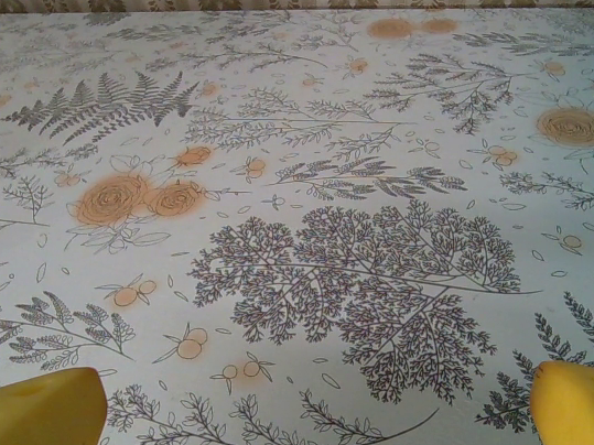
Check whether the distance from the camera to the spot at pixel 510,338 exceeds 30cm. No
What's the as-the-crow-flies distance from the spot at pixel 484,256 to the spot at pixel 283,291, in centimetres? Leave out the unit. 9.6
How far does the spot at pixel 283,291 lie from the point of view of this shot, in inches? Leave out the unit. 7.9
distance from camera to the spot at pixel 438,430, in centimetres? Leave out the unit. 15.2
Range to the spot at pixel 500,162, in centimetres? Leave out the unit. 23.9
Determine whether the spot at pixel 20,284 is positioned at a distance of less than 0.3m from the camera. Yes
